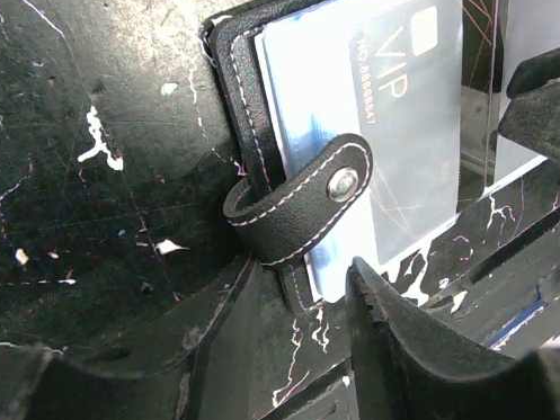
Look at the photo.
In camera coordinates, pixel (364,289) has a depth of eleven centimetres.
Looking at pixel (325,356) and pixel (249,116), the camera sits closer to pixel (249,116).
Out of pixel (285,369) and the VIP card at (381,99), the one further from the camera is pixel (285,369).
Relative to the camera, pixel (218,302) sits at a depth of ten centimetres.
